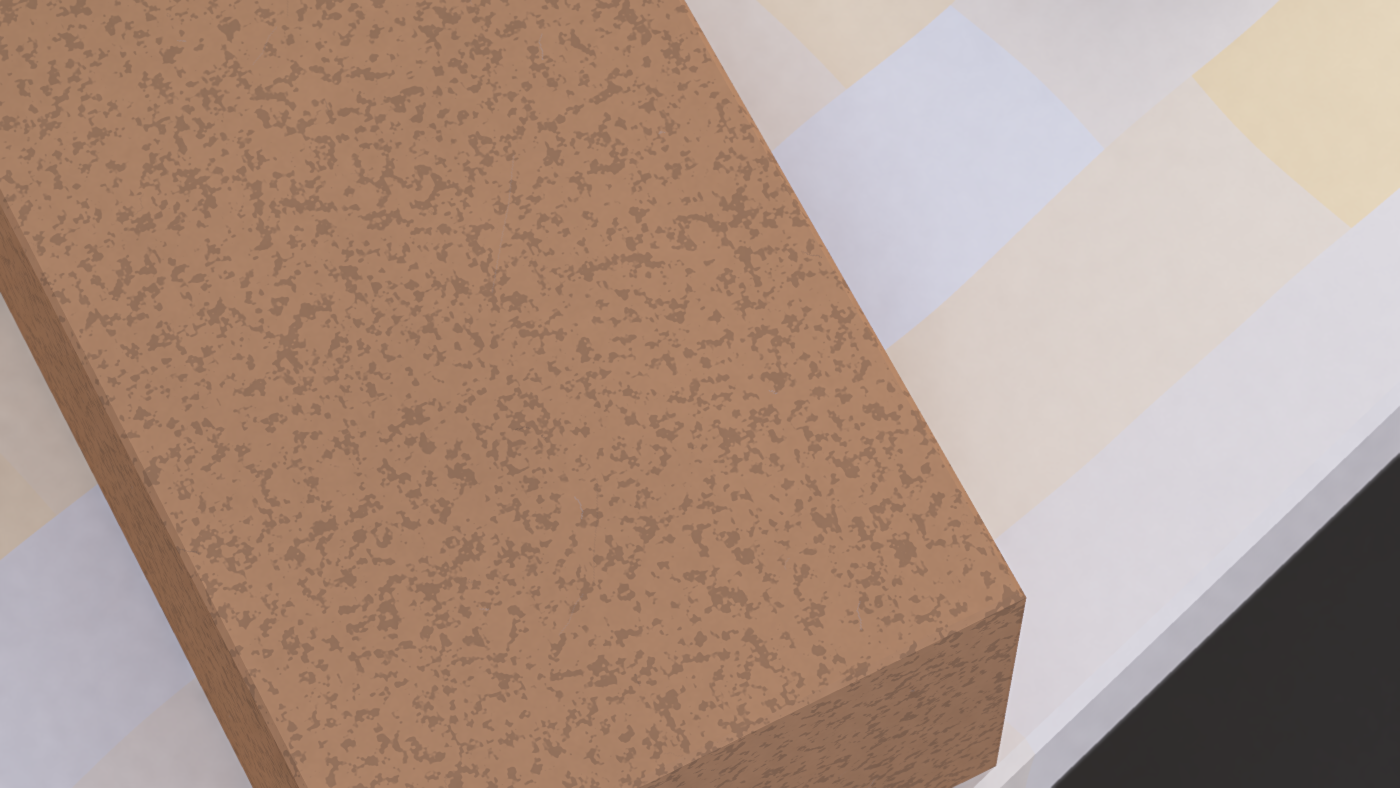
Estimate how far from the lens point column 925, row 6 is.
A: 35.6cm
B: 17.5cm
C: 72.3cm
C

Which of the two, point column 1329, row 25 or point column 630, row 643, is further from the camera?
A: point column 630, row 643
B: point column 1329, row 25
B

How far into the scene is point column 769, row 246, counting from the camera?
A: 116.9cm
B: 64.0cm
B

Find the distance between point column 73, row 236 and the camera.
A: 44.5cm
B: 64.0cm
B

